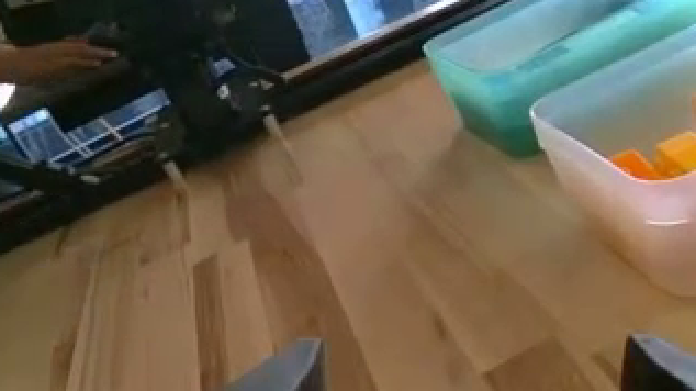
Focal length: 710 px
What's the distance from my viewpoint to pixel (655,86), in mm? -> 386 mm.
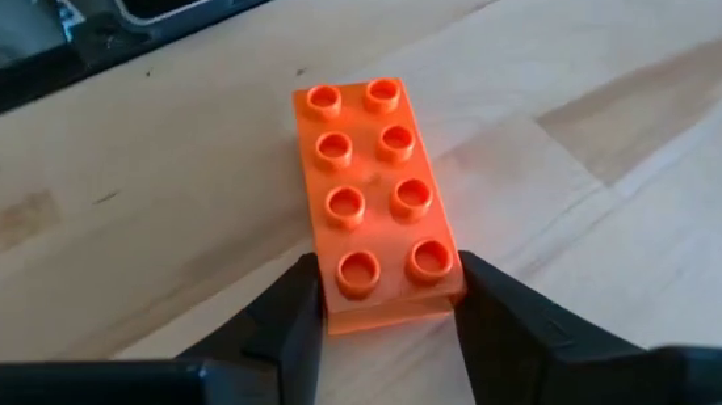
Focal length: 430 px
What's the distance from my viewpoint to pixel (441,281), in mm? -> 91 mm.
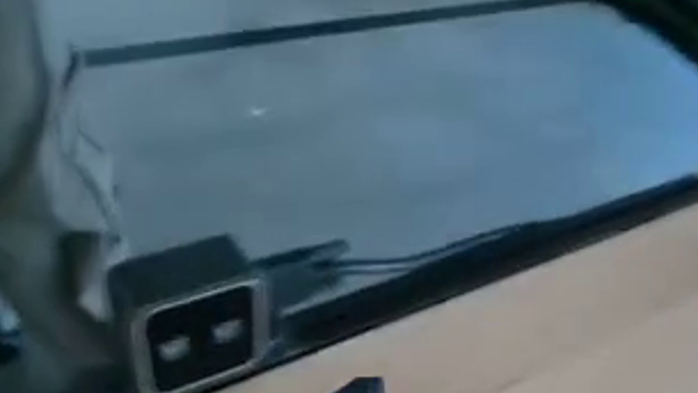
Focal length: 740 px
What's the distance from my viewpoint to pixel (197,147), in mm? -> 1476 mm.
